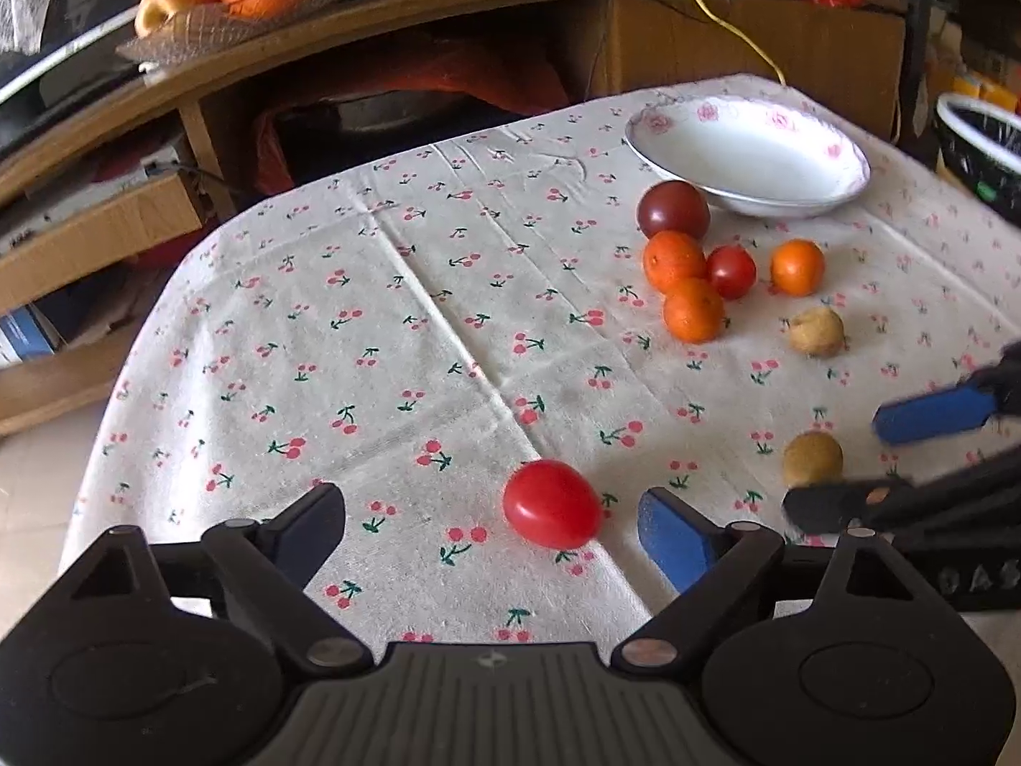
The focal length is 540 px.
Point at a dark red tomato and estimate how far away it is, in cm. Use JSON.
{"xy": [549, 503], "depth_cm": 17.1}
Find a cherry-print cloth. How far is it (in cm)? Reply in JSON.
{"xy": [405, 328], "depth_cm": 27.8}
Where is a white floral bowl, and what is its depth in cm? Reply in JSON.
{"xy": [756, 156], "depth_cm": 35.9}
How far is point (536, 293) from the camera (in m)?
0.287
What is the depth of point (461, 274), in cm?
30.6
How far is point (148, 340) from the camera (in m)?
0.309
